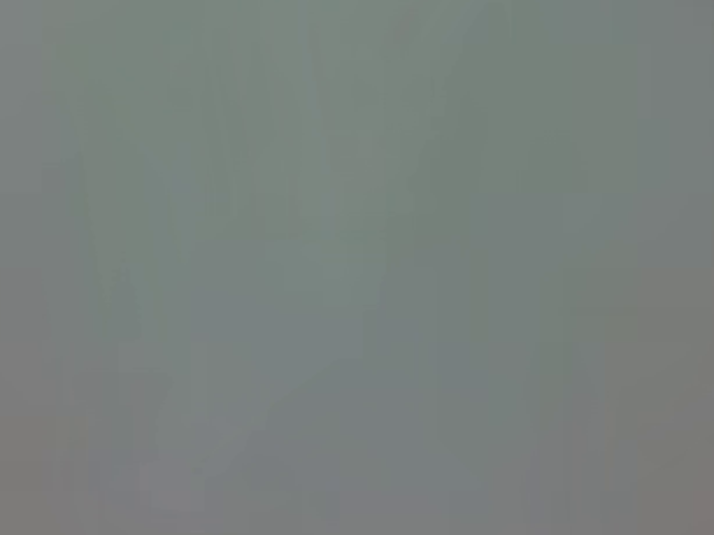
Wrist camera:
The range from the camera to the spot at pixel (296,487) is 0.53 m.
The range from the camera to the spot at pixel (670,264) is 0.47 m.
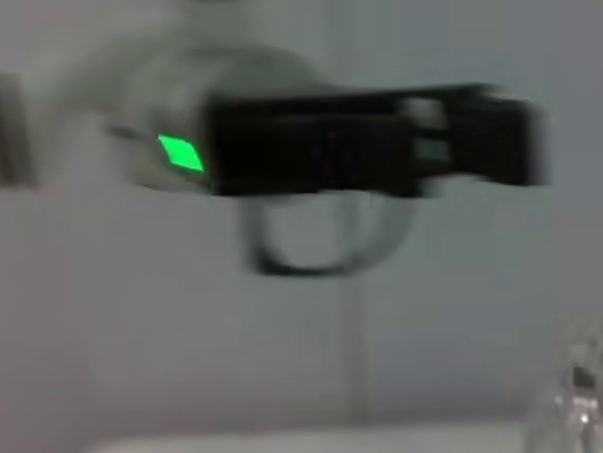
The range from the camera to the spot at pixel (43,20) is 0.73 m.
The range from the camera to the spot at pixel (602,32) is 0.78 m.
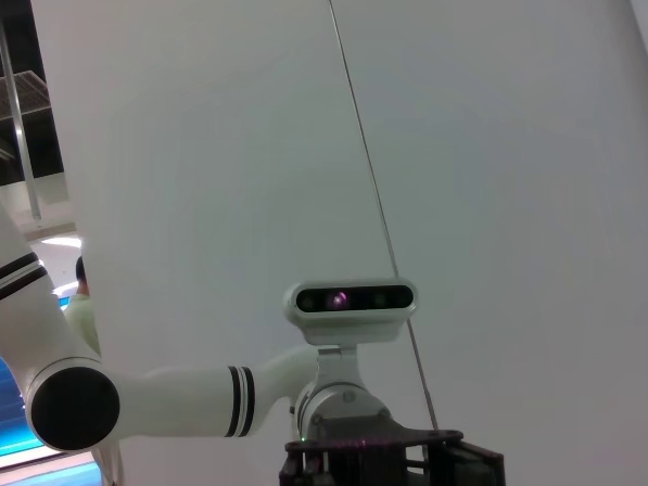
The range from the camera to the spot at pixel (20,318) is 0.47 m.
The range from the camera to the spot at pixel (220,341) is 0.77 m.
